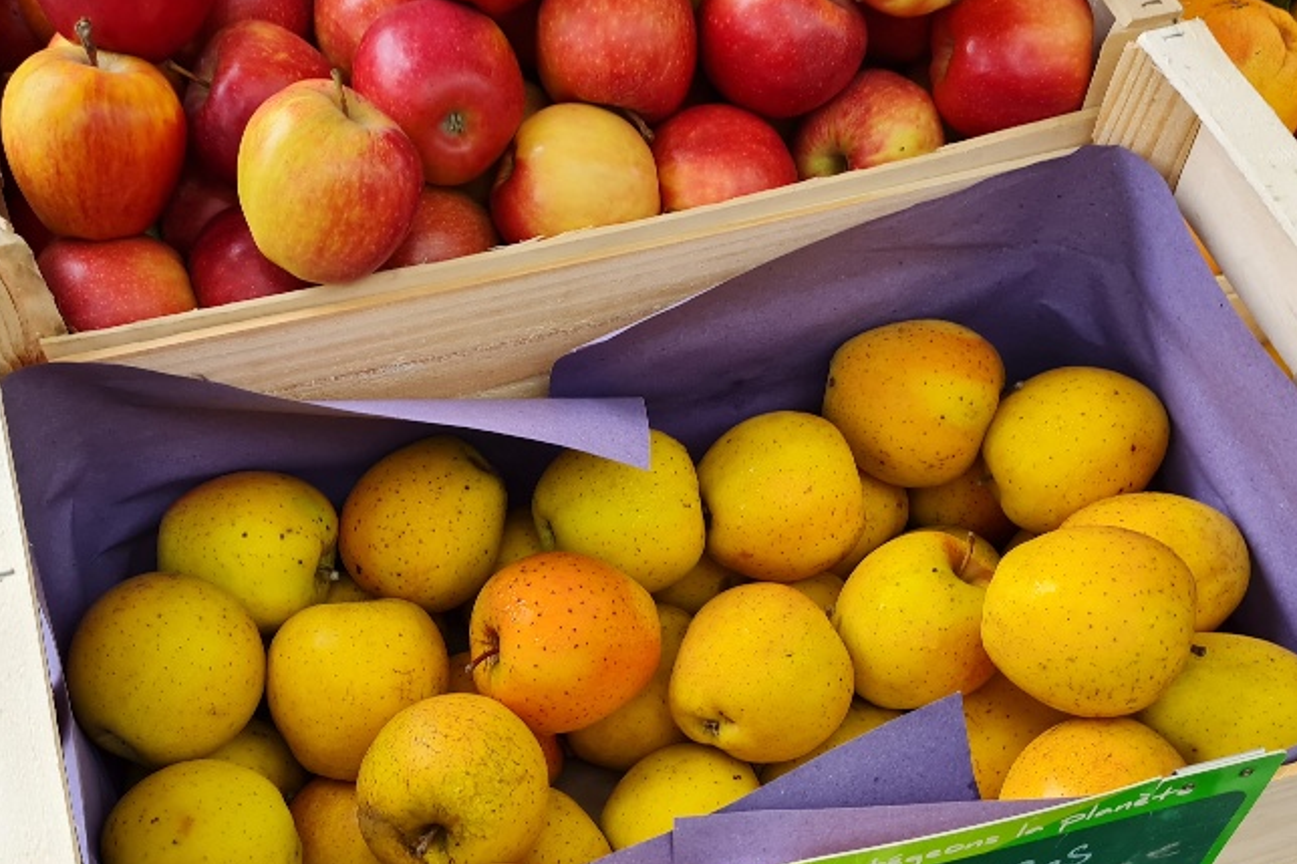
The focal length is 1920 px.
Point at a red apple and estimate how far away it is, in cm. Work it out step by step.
Position in the image: (91, 139)
Opposite edges: (63, 39), (119, 236)
Size in pixels = √((119 − 63)² + (236 − 39)²) = 205 px
True size ≈ 8.2 cm
Depth = focal length × true size ÷ size in pixels = 1920 × 8.2 ÷ 205 = 76.8 cm
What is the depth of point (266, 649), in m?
0.747
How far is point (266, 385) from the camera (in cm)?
74.7
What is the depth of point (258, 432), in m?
0.748
